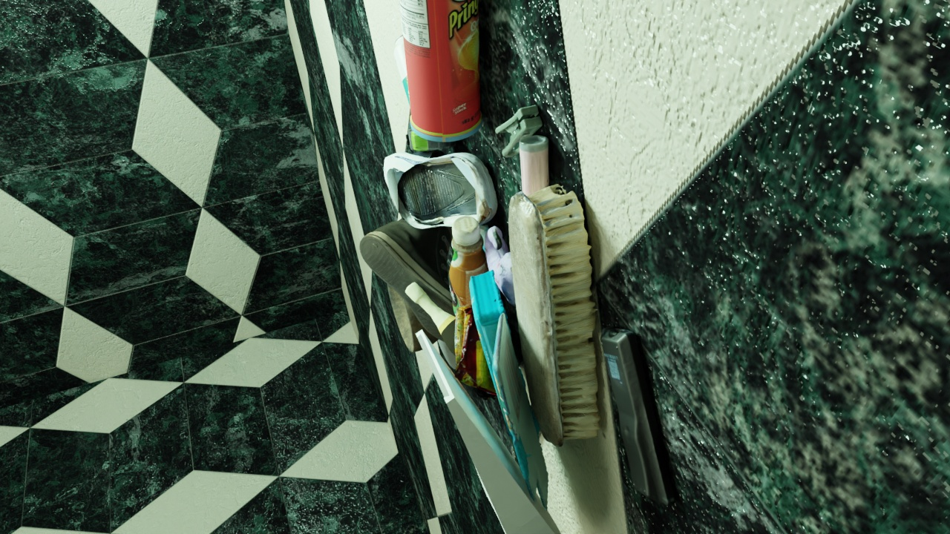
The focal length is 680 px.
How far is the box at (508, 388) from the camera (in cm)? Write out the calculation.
Edge pixels: (478, 275), (543, 506)
Physical size across the view ≈ 25.3 cm
Size in the image = sqrt((543 - 478)^2 + (506 - 275)^2) = 240 px
Distance from the camera = focal length * physical size / size in the image = 680 * 25.3 / 240 = 71.7 cm
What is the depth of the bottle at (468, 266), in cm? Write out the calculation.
Edge pixels: (471, 216), (466, 306)
Physical size across the view ≈ 11.2 cm
Size in the image = sqrt((471 - 466)^2 + (306 - 216)^2) = 90 px
Distance from the camera = focal length * physical size / size in the image = 680 * 11.2 / 90 = 84.6 cm
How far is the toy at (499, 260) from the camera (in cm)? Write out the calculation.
Edge pixels: (495, 225), (510, 304)
Physical size across the view ≈ 9.0 cm
Size in the image = sqrt((510 - 495)^2 + (304 - 225)^2) = 80 px
Distance from the camera = focal length * physical size / size in the image = 680 * 9.0 / 80 = 76.5 cm
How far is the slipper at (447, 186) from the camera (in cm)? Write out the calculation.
Edge pixels: (388, 190), (495, 190)
Physical size across the view ≈ 14.1 cm
Size in the image = 495 - 388 = 107 px
Distance from the camera = focal length * physical size / size in the image = 680 * 14.1 / 107 = 89.6 cm
